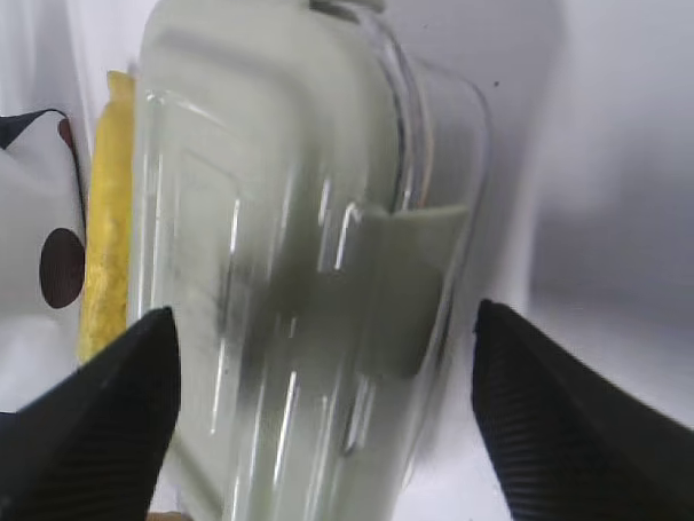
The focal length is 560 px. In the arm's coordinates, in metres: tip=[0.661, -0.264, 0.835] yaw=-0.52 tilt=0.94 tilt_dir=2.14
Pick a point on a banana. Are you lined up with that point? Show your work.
Banana: pixel (108, 223)
Where the gripper would land if it went straight down: (324, 343)
Offset right in the image ≈ -0.181 m
Offset up in the image ≈ 0.021 m
Image right, in the arm's axes = (cos(yaw), sin(yaw)) = (cos(-0.52), sin(-0.52)) = (0.868, -0.497)
Image up, in the arm's axes = (-sin(yaw), cos(yaw)) = (0.497, 0.868)
Move = offset right × image right + offset up × image up = -0.181 × (0.868, -0.497) + 0.021 × (0.497, 0.868) = (-0.147, 0.108) m
Goal = tip + move = (0.661, -0.264) + (-0.147, 0.108) = (0.514, -0.156) m
Length of the move = √((-0.147)² + 0.108²) = 0.182 m
Lined up (within 0.02 m)? 0.182 ≥ 0.02, so no
